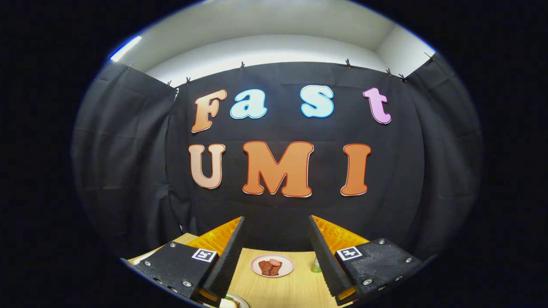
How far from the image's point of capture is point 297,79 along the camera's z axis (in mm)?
685

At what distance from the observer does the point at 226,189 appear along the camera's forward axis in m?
0.740

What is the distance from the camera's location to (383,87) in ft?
1.957

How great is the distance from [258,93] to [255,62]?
0.332 meters

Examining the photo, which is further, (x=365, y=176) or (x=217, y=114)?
(x=217, y=114)

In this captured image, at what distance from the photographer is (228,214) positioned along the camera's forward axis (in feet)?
2.428

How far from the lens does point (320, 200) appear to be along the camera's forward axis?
649mm

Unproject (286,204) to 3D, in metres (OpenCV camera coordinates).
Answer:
(0.064, 0.291, 0.675)

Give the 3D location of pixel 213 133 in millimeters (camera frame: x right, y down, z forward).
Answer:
(-350, -138, 767)

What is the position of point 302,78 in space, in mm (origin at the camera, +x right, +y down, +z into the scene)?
(154, -487, 681)

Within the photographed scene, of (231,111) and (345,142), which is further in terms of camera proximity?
(231,111)

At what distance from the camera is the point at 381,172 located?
1.975 ft

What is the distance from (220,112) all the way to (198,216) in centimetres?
81.2

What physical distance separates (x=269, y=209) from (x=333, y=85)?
0.845 metres

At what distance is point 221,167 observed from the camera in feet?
2.456

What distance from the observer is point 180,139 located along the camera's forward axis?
84.2cm

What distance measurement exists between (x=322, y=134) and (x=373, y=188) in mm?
439

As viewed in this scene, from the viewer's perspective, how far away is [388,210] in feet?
1.907

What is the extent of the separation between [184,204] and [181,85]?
1.081 m

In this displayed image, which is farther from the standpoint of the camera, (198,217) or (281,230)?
(198,217)

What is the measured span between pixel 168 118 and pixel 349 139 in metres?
1.243
